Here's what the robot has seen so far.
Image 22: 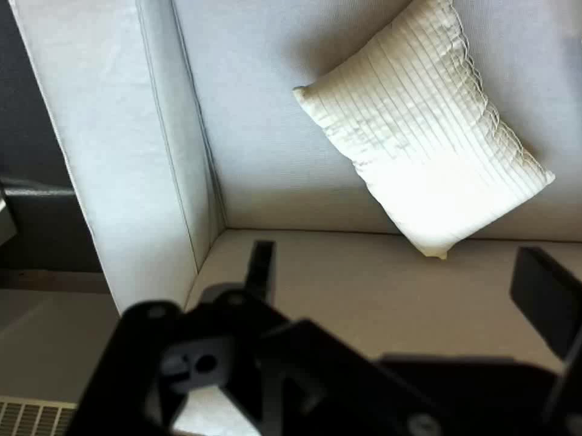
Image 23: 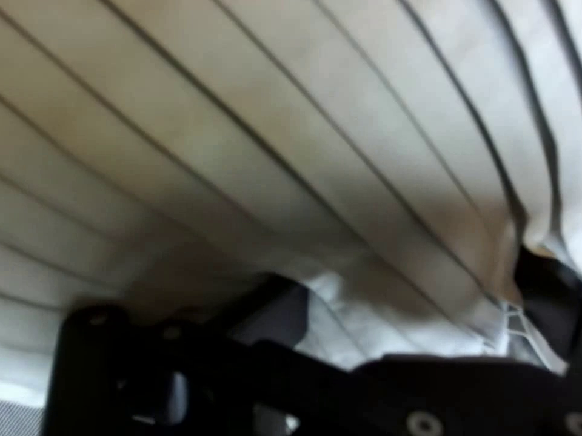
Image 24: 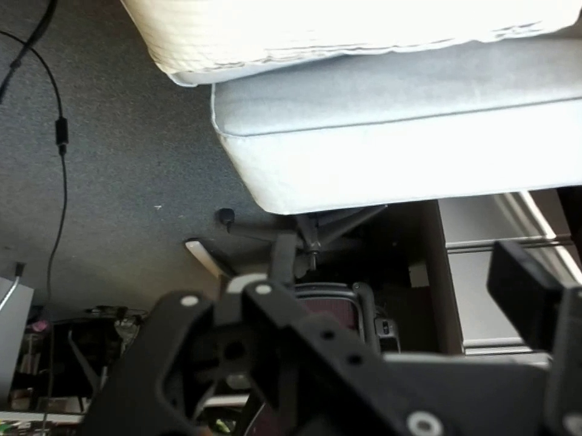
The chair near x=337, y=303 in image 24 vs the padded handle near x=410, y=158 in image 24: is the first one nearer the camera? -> no
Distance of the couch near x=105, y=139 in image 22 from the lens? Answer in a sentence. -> The z-distance from the camera to the couch near x=105, y=139 in image 22 is 847 mm.
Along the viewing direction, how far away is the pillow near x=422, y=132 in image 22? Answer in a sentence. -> From where the picture was taken, the pillow near x=422, y=132 in image 22 is about 692 mm away.
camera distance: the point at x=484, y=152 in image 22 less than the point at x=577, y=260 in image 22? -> yes
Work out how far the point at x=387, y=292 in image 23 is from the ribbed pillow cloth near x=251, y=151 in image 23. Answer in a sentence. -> The distance of the point at x=387, y=292 in image 23 from the ribbed pillow cloth near x=251, y=151 in image 23 is about 62 mm.
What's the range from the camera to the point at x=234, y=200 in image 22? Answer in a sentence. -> From the lens, the point at x=234, y=200 in image 22 is about 973 mm away.
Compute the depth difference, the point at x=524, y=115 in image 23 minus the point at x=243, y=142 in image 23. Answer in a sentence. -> Measured from the camera, the point at x=524, y=115 in image 23 sits behind the point at x=243, y=142 in image 23 by 25 mm.
